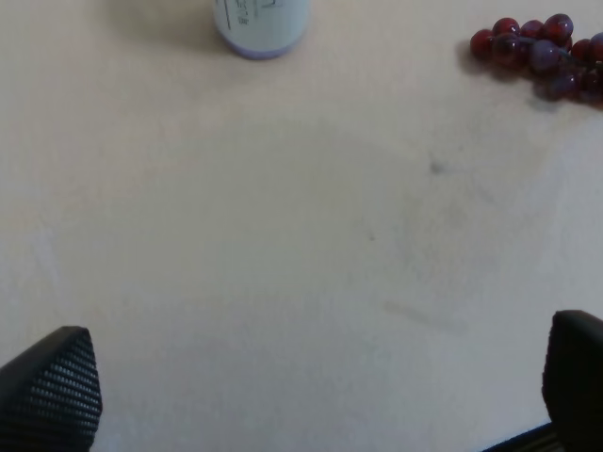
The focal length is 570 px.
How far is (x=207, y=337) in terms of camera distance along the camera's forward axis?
0.33 meters

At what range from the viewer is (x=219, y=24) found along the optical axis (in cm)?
38.5

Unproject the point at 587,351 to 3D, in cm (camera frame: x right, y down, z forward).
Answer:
(5.0, 2.2, 10.3)

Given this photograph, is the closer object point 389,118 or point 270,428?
point 270,428

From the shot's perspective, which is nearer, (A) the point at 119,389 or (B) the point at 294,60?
(A) the point at 119,389

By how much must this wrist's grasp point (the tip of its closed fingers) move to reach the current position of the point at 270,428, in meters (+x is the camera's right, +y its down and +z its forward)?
(-0.022, 0.083, 0.198)

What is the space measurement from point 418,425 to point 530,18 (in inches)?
11.69

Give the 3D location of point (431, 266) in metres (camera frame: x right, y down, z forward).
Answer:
(0.078, 0.024, 0.354)

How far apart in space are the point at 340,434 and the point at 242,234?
0.423ft

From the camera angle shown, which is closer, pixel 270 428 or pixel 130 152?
pixel 270 428

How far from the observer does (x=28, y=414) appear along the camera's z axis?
93 mm

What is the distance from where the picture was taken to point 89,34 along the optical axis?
395 millimetres

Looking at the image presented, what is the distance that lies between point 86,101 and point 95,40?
47 millimetres

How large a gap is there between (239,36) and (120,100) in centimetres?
8.9

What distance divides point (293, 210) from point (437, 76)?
5.57 inches

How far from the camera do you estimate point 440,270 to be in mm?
353

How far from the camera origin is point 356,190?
36.7 cm

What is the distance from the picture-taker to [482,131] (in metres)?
0.39

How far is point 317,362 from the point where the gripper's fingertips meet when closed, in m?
0.22

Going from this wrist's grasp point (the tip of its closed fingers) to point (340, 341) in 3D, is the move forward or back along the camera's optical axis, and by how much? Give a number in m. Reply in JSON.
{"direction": "forward", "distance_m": 0.215}

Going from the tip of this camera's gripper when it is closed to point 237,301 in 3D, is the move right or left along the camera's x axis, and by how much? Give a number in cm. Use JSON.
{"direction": "left", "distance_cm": 4.3}

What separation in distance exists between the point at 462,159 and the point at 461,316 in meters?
0.10

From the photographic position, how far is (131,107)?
37.8 cm

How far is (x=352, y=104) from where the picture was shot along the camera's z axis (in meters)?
0.39

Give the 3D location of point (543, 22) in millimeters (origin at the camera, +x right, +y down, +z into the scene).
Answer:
(173, -149, 419)
